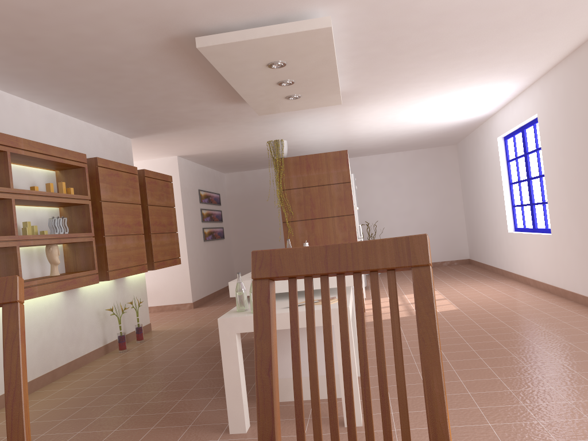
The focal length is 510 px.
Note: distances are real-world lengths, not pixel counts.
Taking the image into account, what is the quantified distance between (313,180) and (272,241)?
196 inches

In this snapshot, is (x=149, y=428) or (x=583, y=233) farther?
(x=583, y=233)

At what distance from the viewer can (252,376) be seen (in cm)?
394

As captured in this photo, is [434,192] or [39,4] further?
[434,192]

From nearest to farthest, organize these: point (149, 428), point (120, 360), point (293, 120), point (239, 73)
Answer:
point (149, 428), point (239, 73), point (120, 360), point (293, 120)

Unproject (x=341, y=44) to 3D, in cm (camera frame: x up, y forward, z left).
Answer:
(138, 399, -38)

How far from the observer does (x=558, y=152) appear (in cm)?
549

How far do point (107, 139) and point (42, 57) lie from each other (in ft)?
7.89

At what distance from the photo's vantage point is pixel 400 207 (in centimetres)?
1079

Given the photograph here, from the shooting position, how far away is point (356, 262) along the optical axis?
919 millimetres

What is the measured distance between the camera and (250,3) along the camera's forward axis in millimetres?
3109

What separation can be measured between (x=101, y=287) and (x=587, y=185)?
16.5 ft

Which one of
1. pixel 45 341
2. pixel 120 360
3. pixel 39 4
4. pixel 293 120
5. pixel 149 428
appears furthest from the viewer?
pixel 293 120

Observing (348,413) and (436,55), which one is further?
(436,55)

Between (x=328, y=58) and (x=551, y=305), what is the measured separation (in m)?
3.60

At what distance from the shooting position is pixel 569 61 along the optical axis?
196 inches

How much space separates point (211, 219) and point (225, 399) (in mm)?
6604

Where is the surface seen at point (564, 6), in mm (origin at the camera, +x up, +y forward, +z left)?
(1558, 3710, -1969)

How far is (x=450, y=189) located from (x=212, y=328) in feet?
21.2

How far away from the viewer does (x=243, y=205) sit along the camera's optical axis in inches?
441

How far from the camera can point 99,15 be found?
10.0ft

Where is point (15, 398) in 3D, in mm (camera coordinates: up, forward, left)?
(-351, 1005, 550)

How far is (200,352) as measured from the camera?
16.3 ft
